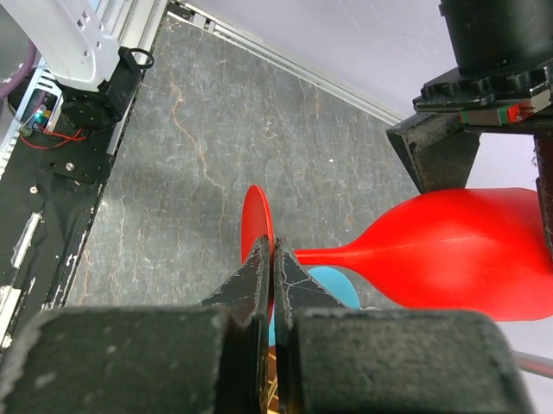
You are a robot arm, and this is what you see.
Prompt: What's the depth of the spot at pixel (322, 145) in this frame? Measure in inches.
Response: 26.8

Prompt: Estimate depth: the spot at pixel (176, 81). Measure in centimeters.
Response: 56.3

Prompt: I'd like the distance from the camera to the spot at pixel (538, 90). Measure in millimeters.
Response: 138

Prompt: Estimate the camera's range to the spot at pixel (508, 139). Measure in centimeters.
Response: 74.1

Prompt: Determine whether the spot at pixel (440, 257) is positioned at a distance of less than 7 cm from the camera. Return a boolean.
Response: False

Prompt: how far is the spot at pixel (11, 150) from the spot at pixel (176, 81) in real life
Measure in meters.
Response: 0.259

